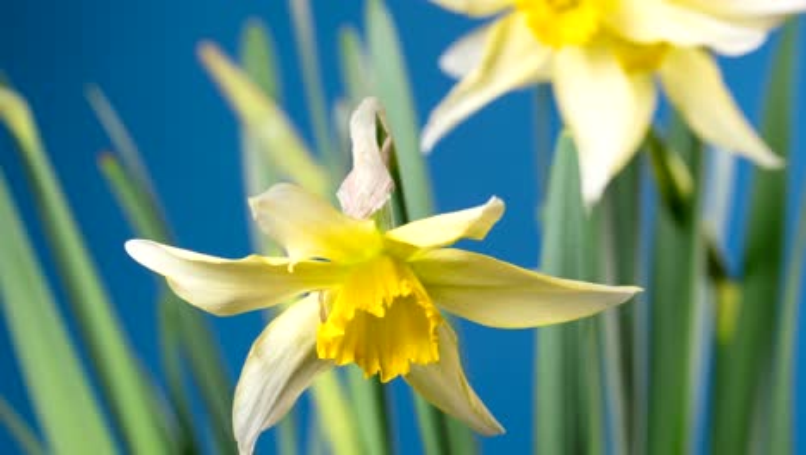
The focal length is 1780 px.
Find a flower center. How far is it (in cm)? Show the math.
Location: (379, 321)
Edge pixels: (319, 326), (440, 316)
Apparent size = √((440 − 319)² + (326 − 316)²) = 121 px
Physical size ≈ 2.1 cm
Distance from the camera = focal length × physical size ÷ apparent size = 1780 × 2.1 ÷ 121 = 30.9 cm
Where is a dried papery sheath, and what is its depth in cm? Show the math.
Location: (367, 164)
Edge pixels: (362, 218), (372, 99)
Apparent size = √((372 − 362)² + (218 − 99)²) = 119 px
Physical size ≈ 1.8 cm
Distance from the camera = focal length × physical size ÷ apparent size = 1780 × 1.8 ÷ 119 = 26.9 cm
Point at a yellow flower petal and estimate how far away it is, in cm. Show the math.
Location: (508, 292)
Edge pixels: (415, 273), (638, 292)
Apparent size = √((638 − 415)² + (292 − 273)²) = 224 px
Physical size ≈ 3.7 cm
Distance from the camera = focal length × physical size ÷ apparent size = 1780 × 3.7 ÷ 224 = 29.4 cm
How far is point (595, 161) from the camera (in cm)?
39.7
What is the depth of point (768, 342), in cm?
46.6
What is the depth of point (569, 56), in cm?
41.6
